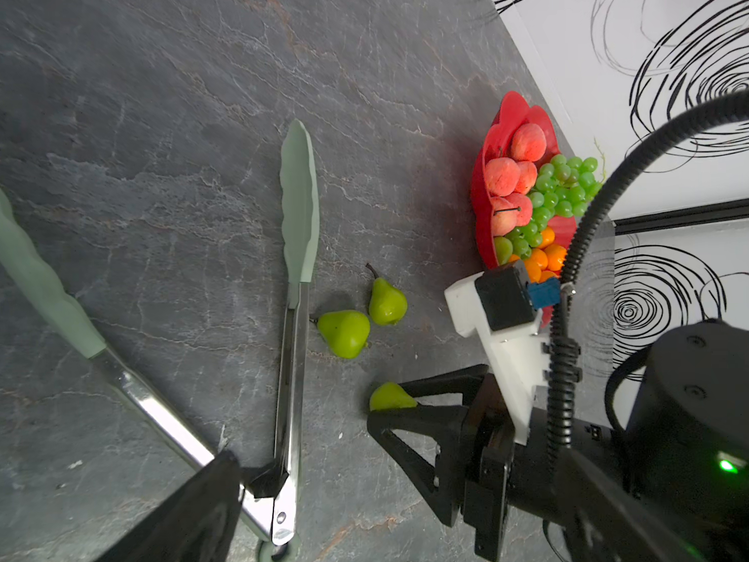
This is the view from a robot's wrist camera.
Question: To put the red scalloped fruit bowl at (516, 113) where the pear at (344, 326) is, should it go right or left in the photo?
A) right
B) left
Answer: B

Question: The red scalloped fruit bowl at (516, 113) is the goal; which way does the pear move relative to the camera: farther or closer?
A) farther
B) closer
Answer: A

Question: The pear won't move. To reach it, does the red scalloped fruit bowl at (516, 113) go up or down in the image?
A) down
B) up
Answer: A

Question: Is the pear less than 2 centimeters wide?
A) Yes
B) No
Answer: B

